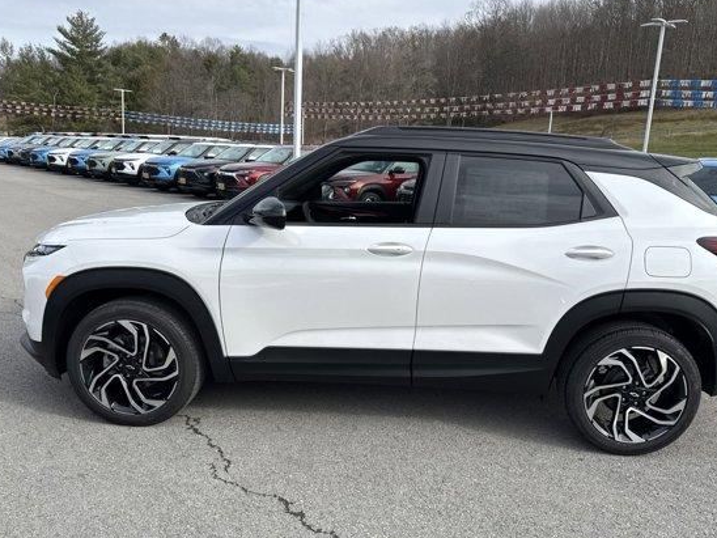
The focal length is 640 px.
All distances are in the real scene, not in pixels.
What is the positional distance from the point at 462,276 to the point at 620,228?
0.89 meters

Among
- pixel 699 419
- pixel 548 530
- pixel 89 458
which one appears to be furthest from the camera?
pixel 699 419

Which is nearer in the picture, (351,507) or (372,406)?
(351,507)

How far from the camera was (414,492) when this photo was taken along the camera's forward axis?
10.3ft

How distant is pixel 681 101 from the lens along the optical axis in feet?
131

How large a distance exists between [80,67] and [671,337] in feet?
274

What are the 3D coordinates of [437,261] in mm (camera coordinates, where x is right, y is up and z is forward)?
(430, 43, 3476)

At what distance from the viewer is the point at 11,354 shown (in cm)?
498

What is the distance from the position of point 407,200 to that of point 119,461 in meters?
2.35

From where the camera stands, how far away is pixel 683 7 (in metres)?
72.0

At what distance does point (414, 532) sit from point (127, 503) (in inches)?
52.7

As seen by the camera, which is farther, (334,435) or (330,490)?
(334,435)

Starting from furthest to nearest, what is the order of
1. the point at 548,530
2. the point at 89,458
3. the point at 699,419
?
the point at 699,419 > the point at 89,458 > the point at 548,530

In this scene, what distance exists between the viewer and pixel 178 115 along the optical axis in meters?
76.5

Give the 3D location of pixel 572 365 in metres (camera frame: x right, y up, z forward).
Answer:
(1.19, -0.54, 3.54)

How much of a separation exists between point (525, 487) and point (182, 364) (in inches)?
78.2

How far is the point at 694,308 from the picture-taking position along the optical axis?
339 cm

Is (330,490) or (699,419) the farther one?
(699,419)

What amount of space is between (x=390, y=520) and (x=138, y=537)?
1099mm

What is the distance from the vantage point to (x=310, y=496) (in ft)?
10.2

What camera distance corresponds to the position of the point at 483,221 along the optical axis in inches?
139

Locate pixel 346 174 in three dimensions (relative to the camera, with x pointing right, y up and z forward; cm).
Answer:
(-18, 136, 934)

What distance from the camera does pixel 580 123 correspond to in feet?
215
